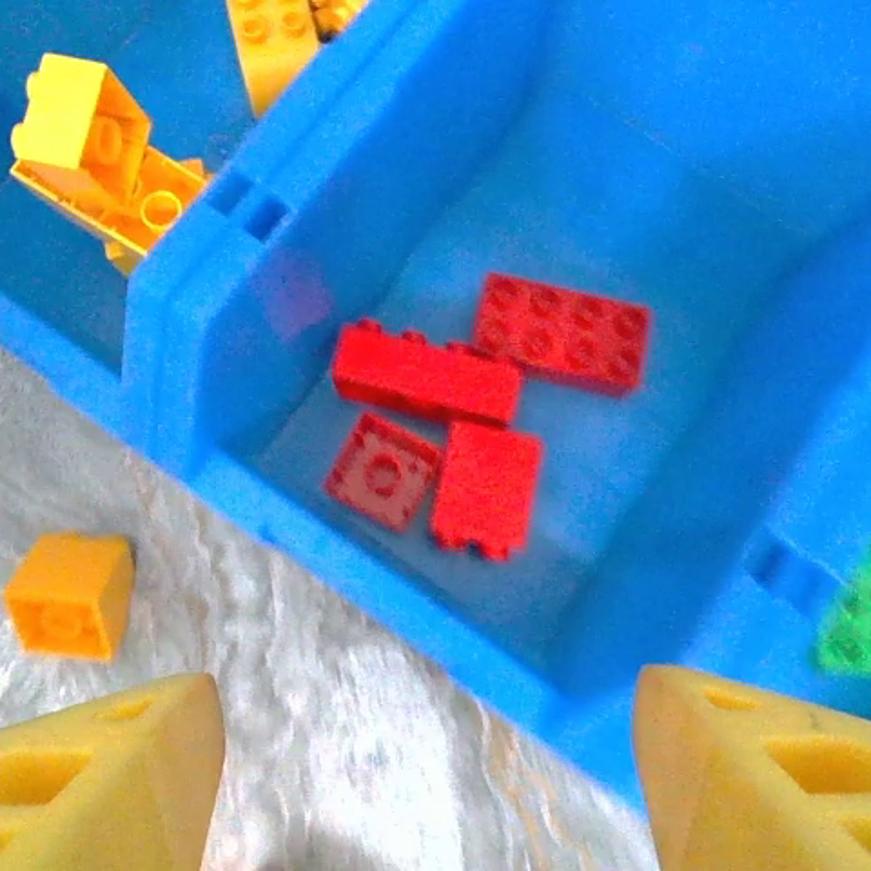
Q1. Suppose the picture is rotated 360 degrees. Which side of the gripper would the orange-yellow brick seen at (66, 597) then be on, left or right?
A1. left

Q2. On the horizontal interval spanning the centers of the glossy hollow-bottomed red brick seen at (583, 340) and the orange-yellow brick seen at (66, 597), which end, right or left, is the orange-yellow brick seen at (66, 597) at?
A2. left

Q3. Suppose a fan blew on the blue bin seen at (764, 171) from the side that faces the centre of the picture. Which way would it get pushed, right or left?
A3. right

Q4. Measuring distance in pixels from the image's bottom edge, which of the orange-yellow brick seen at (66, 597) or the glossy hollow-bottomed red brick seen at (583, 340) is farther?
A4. the glossy hollow-bottomed red brick

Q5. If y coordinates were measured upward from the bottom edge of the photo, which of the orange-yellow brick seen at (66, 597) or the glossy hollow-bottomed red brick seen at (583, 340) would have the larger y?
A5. the glossy hollow-bottomed red brick

